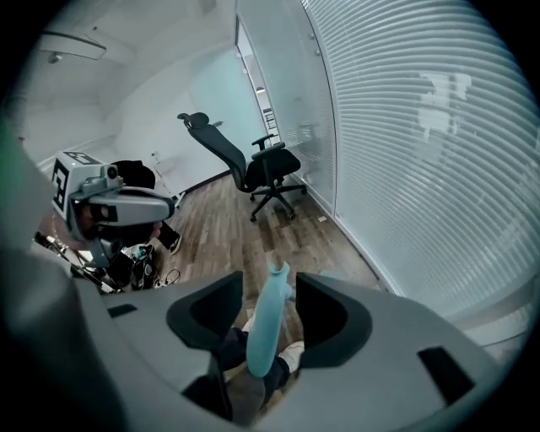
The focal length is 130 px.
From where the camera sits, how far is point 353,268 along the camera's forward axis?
2.220ft

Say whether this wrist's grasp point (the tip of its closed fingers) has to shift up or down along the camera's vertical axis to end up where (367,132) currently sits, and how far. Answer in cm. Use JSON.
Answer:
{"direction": "up", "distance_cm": 39.4}

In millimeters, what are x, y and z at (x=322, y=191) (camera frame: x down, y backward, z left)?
(-189, -1054, -461)

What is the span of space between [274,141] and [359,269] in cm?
266.8

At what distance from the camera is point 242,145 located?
2.26m

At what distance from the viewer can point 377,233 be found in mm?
553

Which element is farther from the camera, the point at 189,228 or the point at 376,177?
the point at 189,228

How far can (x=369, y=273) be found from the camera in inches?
24.10

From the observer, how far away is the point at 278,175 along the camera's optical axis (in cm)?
97.0

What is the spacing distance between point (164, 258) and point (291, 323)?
154.6cm

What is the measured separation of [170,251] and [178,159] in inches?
73.60

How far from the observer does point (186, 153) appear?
2105mm

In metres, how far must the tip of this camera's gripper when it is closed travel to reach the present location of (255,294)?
0.81

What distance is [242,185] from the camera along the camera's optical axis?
1054mm

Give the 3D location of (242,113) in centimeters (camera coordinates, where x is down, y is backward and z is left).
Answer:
(-178.9, -191.8, 49.5)

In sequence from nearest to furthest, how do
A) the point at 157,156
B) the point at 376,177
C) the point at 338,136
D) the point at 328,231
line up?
1. the point at 376,177
2. the point at 338,136
3. the point at 328,231
4. the point at 157,156

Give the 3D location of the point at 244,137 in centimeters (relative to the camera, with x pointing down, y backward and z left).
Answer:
(-143.6, -217.7, 48.9)

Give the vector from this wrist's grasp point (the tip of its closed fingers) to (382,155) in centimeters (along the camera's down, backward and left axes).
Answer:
(-28.2, -27.8, -45.9)

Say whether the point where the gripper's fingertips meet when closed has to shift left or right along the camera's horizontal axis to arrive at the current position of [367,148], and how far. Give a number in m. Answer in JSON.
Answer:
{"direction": "right", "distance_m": 0.439}

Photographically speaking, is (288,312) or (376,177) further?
(288,312)

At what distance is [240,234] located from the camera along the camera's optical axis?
1189 mm

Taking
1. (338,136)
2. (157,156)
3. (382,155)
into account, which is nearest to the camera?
(382,155)

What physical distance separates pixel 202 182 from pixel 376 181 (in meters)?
2.91

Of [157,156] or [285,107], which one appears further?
[157,156]

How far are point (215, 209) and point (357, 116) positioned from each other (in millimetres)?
1745

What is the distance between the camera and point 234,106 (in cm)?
181.8

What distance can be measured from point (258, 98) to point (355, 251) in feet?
9.27
